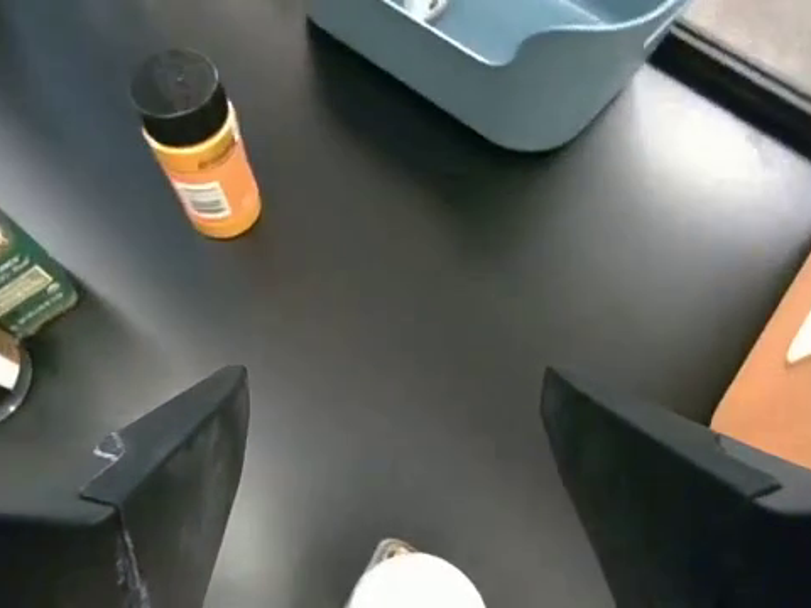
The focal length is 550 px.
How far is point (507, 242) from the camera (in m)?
0.35
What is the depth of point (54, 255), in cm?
35.2
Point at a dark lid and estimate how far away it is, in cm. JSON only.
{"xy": [176, 93], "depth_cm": 25.8}
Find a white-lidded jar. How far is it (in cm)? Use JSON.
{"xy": [414, 581], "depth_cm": 17.7}
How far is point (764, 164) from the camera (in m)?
0.37
